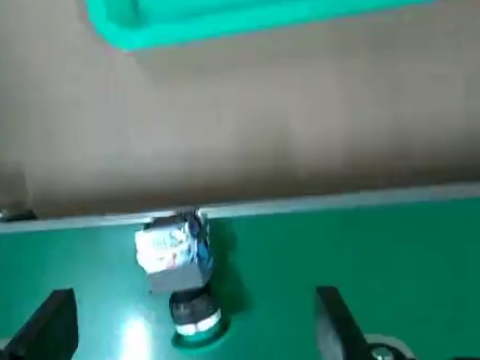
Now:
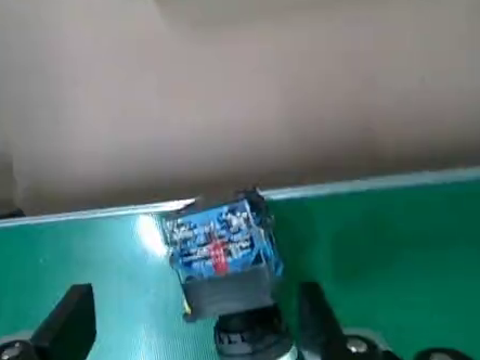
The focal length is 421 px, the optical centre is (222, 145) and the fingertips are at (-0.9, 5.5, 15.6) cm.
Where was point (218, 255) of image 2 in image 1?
[169, 257]
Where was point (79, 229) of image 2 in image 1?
[77, 234]
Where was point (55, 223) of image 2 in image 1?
[59, 230]
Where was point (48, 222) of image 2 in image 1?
[53, 229]
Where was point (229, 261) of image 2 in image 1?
[175, 261]
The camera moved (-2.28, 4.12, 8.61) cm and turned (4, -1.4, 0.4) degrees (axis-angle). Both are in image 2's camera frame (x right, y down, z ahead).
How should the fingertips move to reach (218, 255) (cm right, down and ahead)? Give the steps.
In image 1: (169, 257)
Lens distortion: small
Corrected for the turn = (169, 257) rotated by (-4, 1.4, -0.4) degrees = (179, 289)
Disparity in x = 179 - 218 = -39 px
Pixels from centre = 179 - 222 = -43 px
Depth = (focal length · move right - pixels from centre · move ahead) / disparity = (421 · (-2.28) - (-43) · 8.61) / (-39) = (-959.88 - (-370.23)) / (-39) = -589.65 / (-39) = 15.1 cm
Right of the camera = (x - centre x) · depth / focal length = (218 - 222) · 15.1 / 421 = -0.1 cm
Down from the camera = (y - centre y) · depth / focal length = (255 - 145) · 15.1 / 421 = 3.9 cm
Offset = (right, down, depth) - fingertips = (-0.1, 3.9, 15.1) - (-0.9, 5.5, 15.6) = (0.8, -1.6, -0.5) cm
Between the fingers? maybe
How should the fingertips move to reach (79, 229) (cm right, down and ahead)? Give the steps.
In image 1: (77, 234)
Lens distortion: small
Corrected for the turn = (77, 234) rotated by (-4, 1.4, -0.4) degrees = (87, 265)
Disparity in y = 265 - 229 = 36 px
Pixels from centre = 265 - 145 = 120 px
Depth = (focal length · move down - pixels from centre · move ahead) / disparity = (421 · 4.12 - 120 · 8.61) / 36 = (1734.52 - 1033.2) / 36 = 701.32 / 36 = 19.5 cm
Right of the camera = (x - centre x) · depth / focal length = (79 - 222) · 19.5 / 421 = -6.6 cm
Down from the camera = (y - centre y) · depth / focal length = (229 - 145) · 19.5 / 421 = 3.9 cm
Offset = (right, down, depth) - fingertips = (-6.6, 3.9, 19.5) - (-0.9, 5.5, 15.6) = (-5.7, -1.6, 3.9) cm
Between the fingers? no
